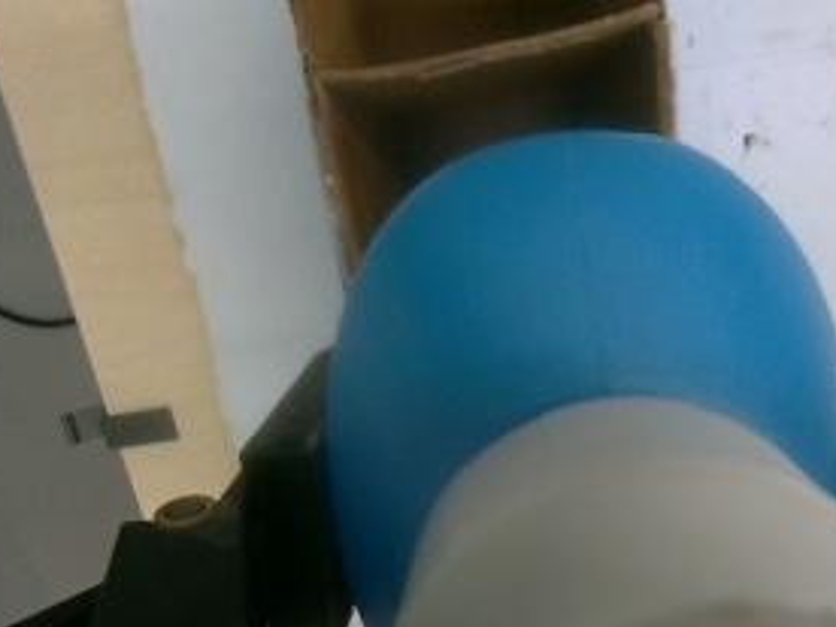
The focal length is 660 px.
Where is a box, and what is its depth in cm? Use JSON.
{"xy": [443, 77], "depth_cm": 20.2}
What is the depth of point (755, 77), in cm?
33.1
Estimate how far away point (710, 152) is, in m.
0.342
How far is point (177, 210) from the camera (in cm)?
35.8
